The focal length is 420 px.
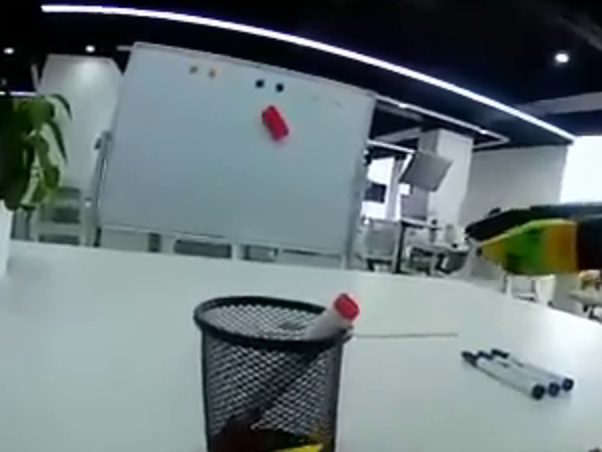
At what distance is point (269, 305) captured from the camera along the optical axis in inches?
10.88

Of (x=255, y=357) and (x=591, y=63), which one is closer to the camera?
(x=255, y=357)

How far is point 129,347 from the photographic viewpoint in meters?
0.419

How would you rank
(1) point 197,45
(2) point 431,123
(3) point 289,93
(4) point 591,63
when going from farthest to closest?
(2) point 431,123
(1) point 197,45
(4) point 591,63
(3) point 289,93

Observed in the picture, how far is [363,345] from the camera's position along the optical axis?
1.699 ft

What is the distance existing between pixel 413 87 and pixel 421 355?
544.6cm

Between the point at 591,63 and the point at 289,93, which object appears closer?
the point at 289,93

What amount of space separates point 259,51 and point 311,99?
3642 millimetres

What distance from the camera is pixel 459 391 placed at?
380mm

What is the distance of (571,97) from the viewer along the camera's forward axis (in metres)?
4.277

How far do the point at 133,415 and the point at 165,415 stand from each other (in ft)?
0.086

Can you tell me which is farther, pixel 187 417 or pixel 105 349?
pixel 105 349

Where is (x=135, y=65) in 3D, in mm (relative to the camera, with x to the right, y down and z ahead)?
(-599, -531, 1290)

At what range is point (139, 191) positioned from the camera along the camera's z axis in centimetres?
133.0

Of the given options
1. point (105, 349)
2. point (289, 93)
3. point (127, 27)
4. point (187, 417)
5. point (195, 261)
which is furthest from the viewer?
point (127, 27)

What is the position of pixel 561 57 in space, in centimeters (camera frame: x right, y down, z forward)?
(245.8, -182.4, 347.1)

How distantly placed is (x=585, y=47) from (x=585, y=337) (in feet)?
12.471

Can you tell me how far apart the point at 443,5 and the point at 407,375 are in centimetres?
362.0

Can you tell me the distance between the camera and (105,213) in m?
1.301

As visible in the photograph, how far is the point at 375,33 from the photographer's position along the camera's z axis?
4007 millimetres

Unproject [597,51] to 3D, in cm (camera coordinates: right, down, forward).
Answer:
(266.2, -182.8, 311.9)

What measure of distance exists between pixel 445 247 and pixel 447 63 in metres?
2.102

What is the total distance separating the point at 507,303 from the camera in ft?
3.075
